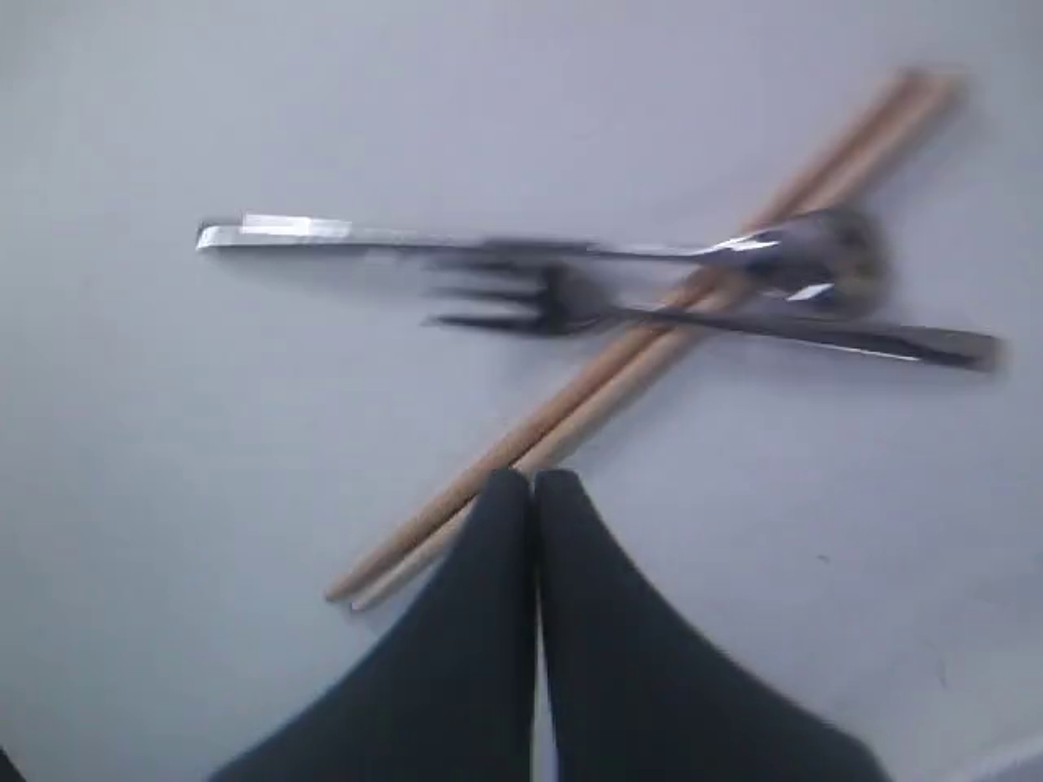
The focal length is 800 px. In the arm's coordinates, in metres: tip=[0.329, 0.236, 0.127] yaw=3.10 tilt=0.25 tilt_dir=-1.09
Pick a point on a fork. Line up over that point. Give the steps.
Fork: pixel (538, 300)
Going straight down, the gripper lands at: (562, 403)
Error right in the picture: about -0.008 m
Error up in the picture: about 0.031 m
Picture right, in the arm's axes = (cos(yaw), sin(yaw)) = (cos(3.10), sin(3.10)) = (-0.999, 0.042)
Picture up, in the arm's axes = (-sin(yaw), cos(yaw)) = (-0.042, -0.999)
Move = error right * picture right + error up * picture up = -0.008 * (-0.999, 0.042) + 0.031 * (-0.042, -0.999) = (0.007, -0.031) m
Target = tip + move = (0.329, 0.236) + (0.007, -0.031) = (0.336, 0.205) m
Length of the move = sqrt(0.007^2 + (-0.031)^2) = 0.032 m
Lined up already (within 0.02 m)? 0.032 >= 0.02, so no
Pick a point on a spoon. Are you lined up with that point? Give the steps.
Spoon: pixel (823, 263)
Going straight down, the gripper lands at: (562, 403)
Error right in the picture: about 0.074 m
Error up in the picture: about 0.044 m
Picture right, in the arm's axes = (cos(yaw), sin(yaw)) = (cos(3.10), sin(3.10)) = (-0.999, 0.042)
Picture up, in the arm's axes = (-sin(yaw), cos(yaw)) = (-0.042, -0.999)
Move = error right * picture right + error up * picture up = 0.074 * (-0.999, 0.042) + 0.044 * (-0.042, -0.999) = (-0.076, -0.041) m
Target = tip + move = (0.329, 0.236) + (-0.076, -0.041) = (0.253, 0.195) m
Length of the move = sqrt((-0.076)^2 + (-0.041)^2) = 0.086 m
Lined up (within 0.02 m)? 0.086 >= 0.02, so no
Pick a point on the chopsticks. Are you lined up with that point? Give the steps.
Chopsticks: pixel (652, 349)
Going straight down, the gripper lands at: (562, 403)
Error right in the picture: about 0.026 m
Error up in the picture: about 0.017 m
Picture right, in the arm's axes = (cos(yaw), sin(yaw)) = (cos(3.10), sin(3.10)) = (-0.999, 0.042)
Picture up, in the arm's axes = (-sin(yaw), cos(yaw)) = (-0.042, -0.999)
Move = error right * picture right + error up * picture up = 0.026 * (-0.999, 0.042) + 0.017 * (-0.042, -0.999) = (-0.027, -0.016) m
Target = tip + move = (0.329, 0.236) + (-0.027, -0.016) = (0.302, 0.220) m
Length of the move = sqrt((-0.027)^2 + (-0.016)^2) = 0.031 m
Lined up (within 0.02 m)? 0.031 >= 0.02, so no
